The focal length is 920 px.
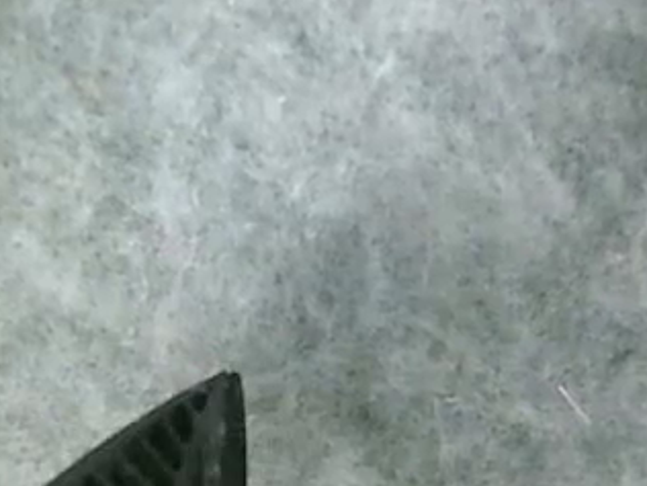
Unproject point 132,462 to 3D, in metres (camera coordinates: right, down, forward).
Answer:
(-0.022, 0.025, 0.106)

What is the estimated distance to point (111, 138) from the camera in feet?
0.430

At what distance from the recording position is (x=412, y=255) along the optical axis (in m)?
0.138

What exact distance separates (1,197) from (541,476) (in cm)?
9.0

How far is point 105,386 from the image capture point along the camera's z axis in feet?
0.436

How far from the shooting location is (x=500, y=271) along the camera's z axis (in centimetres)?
13.9

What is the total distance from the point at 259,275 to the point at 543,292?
0.043 metres

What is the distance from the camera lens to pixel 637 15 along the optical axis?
14.0 cm

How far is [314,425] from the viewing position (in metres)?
0.137

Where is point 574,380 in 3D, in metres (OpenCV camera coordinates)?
(0.039, 0.021, 0.142)

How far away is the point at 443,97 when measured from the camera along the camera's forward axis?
13.7 centimetres

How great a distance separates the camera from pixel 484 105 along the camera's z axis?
0.138m

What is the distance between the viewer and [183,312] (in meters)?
0.134

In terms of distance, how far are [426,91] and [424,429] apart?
0.166ft

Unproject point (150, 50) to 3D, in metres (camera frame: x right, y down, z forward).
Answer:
(-0.025, -0.027, 0.131)
